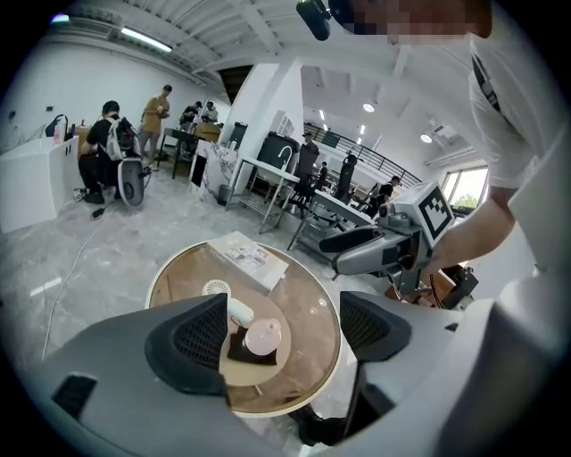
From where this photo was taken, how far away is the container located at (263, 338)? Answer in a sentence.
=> The range from the camera to the container located at (263, 338) is 0.24 meters.
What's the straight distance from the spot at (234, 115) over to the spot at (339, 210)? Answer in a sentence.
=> The vector from the spot at (234, 115) to the spot at (339, 210) has a length of 2.59 meters.
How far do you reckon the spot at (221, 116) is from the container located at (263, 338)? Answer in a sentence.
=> The distance from the spot at (221, 116) to the container located at (263, 338) is 6.24 meters.
